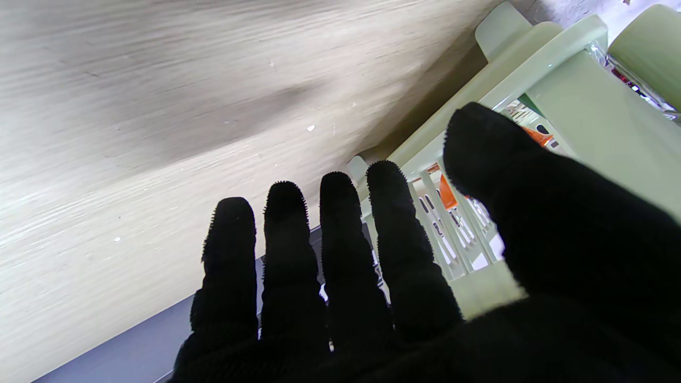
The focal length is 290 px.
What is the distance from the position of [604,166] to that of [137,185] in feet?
0.87

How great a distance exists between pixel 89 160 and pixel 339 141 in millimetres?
179

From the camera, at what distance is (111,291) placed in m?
0.28

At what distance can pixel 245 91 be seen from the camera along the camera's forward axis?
0.15m

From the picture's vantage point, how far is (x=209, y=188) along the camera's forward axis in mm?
210

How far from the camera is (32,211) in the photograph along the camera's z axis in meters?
0.14

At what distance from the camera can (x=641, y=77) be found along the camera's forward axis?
256 mm

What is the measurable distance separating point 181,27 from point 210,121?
0.06 m

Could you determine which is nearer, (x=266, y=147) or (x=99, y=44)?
(x=99, y=44)

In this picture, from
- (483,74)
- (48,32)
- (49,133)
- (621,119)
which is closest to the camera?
(48,32)

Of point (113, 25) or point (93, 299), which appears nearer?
point (113, 25)

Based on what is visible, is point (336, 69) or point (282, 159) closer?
point (336, 69)

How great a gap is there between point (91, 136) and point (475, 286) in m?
0.24

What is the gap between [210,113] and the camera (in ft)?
0.48

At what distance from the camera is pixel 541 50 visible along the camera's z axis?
178 mm

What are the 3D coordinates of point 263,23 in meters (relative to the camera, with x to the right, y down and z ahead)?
(-0.033, -0.068, 0.118)

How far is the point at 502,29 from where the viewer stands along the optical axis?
0.21 metres

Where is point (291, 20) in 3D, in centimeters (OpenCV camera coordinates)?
(-2.3, -7.2, 12.4)

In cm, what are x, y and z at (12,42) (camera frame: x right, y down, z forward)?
(-9.2, -4.1, 7.8)

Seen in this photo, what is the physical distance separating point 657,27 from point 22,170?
0.44 metres

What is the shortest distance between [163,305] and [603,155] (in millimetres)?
534

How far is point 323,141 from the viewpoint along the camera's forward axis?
24.8 cm

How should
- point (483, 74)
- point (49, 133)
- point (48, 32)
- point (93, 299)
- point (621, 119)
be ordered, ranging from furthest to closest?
point (93, 299)
point (483, 74)
point (621, 119)
point (49, 133)
point (48, 32)
